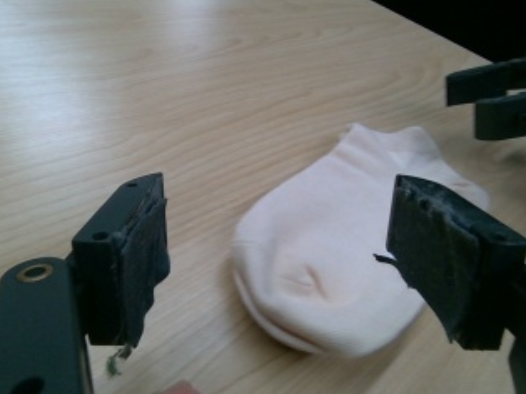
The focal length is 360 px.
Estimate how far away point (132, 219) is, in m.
0.079
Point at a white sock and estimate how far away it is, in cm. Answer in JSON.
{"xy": [329, 299], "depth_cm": 14.4}
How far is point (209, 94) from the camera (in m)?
0.257
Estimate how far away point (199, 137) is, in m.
0.220
